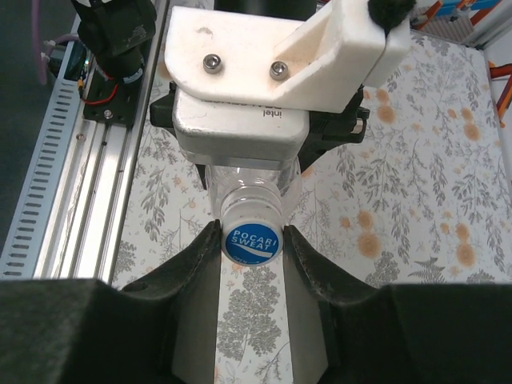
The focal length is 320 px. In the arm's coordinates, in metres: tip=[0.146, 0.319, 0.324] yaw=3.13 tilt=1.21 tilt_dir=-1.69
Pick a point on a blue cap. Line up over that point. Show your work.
Blue cap: at (251, 242)
Where the gripper would land: (253, 231)
Error right in the picture ≈ -0.002 m
Error up in the picture ≈ -0.006 m
Picture right, in the arm's axes = (cos(yaw), sin(yaw)) = (cos(3.13), sin(3.13)) = (-1.000, 0.012)
Picture up, in the arm's axes = (-sin(yaw), cos(yaw)) = (-0.012, -1.000)
Move = error right × picture right + error up × picture up = -0.002 × (-1.000, 0.012) + (-0.006) × (-0.012, -1.000) = (0.002, 0.006) m
Goal = tip + move = (0.146, 0.319) + (0.002, 0.006) = (0.148, 0.325) m
Distance to move = √(0.002² + 0.006²) = 0.006 m
Lined up to begin with (within 0.02 m)? 0.006 < 0.02, so yes
